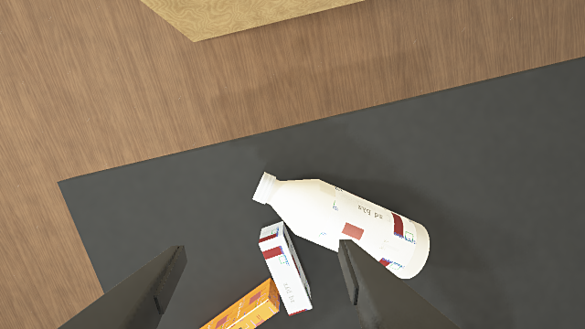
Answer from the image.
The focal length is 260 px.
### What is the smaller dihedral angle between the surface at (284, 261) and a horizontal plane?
0°.

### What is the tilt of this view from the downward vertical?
11°.

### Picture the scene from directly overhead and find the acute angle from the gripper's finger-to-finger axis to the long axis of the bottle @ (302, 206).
26°.

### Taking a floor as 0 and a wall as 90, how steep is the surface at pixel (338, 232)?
5°.

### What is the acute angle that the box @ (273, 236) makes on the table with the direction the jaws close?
71°.

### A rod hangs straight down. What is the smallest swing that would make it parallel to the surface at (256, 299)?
0°.

